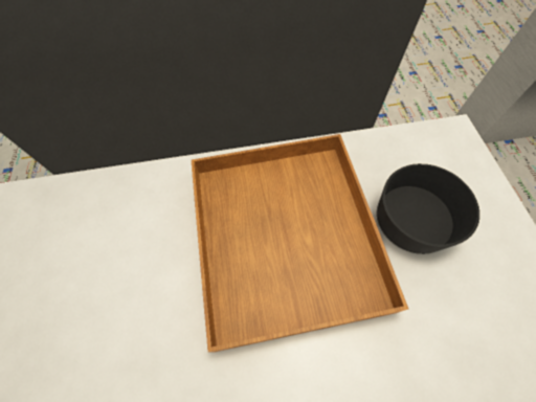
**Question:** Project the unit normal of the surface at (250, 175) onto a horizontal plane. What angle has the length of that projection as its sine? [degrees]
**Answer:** 0 degrees

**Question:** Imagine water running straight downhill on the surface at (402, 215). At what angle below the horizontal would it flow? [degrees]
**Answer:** 0 degrees

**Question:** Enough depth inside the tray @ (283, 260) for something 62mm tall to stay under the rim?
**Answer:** no

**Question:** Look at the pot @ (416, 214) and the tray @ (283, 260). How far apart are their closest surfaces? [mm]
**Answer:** 18mm

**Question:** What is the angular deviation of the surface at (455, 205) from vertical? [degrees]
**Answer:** 8 degrees

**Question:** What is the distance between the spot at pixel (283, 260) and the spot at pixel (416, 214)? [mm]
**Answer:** 252mm

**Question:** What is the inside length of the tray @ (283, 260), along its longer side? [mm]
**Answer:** 311mm

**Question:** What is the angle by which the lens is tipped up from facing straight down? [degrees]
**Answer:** 27 degrees

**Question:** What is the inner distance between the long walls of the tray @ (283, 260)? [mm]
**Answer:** 275mm

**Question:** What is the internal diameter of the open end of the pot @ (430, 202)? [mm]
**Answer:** 141mm

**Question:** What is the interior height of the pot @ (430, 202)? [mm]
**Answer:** 58mm

